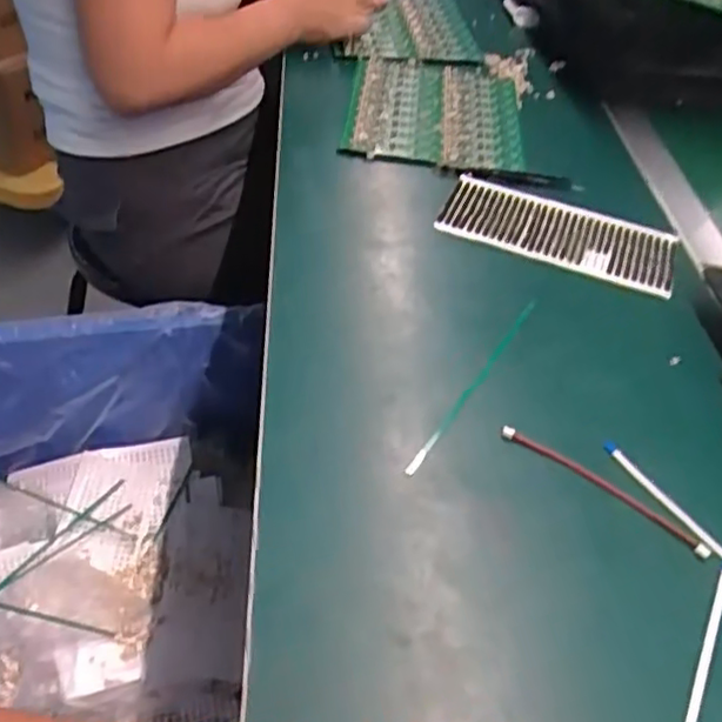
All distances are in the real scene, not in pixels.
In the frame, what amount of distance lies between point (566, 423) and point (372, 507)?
14.3 centimetres

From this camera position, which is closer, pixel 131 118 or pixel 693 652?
pixel 693 652

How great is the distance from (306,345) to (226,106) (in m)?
0.424

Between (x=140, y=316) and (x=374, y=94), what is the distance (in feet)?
1.037

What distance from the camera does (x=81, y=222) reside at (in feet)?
2.688

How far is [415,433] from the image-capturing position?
457 mm

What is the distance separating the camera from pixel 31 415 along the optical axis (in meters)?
0.711

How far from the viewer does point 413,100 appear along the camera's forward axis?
0.738 meters

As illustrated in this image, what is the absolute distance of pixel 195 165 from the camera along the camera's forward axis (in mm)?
818

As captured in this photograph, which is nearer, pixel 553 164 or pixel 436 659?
pixel 436 659

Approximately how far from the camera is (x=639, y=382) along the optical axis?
0.501 metres

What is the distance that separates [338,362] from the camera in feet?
1.642

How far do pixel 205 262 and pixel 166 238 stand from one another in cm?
6.5

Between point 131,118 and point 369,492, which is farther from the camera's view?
point 131,118

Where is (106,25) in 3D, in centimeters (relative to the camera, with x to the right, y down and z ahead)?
(-25.5, -33.7, 73.9)

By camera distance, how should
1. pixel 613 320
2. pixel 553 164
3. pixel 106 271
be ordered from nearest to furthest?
pixel 613 320 → pixel 553 164 → pixel 106 271

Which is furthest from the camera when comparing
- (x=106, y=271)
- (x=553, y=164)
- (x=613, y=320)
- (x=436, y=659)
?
(x=106, y=271)

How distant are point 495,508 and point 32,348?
467mm

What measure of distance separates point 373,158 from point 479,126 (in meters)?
0.124

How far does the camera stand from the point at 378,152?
0.666 m

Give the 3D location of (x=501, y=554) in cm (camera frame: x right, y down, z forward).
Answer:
(7.6, 10.4, 39.7)

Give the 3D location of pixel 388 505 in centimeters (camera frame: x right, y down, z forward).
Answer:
(1.6, 8.2, 41.9)

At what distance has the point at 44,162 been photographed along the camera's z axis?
54.33 inches
